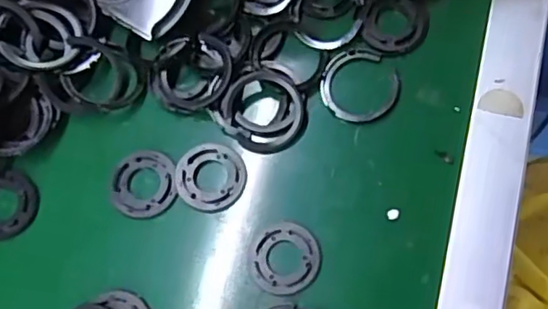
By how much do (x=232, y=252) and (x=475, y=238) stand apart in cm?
15.2

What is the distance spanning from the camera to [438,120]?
1.214 feet

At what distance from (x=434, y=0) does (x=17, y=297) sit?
34.8 centimetres

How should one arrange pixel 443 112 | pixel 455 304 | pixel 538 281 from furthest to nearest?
1. pixel 538 281
2. pixel 443 112
3. pixel 455 304

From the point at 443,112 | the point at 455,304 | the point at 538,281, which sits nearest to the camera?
the point at 455,304

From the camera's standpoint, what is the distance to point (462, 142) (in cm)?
36.2

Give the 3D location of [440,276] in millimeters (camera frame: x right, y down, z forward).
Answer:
(102, 75, 344)

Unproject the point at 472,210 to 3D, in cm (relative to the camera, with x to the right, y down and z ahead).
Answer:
(12.5, 3.5, 35.1)

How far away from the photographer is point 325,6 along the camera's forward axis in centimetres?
40.2

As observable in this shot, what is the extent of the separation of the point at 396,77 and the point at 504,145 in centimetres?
8.4

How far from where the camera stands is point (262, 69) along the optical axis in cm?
39.0

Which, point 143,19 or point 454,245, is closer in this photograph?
point 454,245

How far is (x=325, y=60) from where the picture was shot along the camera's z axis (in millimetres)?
393

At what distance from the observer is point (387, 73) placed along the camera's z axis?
1.261 ft

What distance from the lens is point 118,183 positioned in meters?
0.390

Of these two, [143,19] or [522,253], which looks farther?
[522,253]

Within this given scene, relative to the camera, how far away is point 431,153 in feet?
1.194

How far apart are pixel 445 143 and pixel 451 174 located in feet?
0.068

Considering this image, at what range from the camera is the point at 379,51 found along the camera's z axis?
0.387 m

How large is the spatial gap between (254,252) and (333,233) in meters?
0.050

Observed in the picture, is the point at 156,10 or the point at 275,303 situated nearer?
the point at 275,303

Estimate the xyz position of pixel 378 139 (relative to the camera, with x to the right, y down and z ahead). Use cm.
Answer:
(6.8, -1.0, 37.2)

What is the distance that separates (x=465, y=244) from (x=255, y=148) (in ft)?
0.486
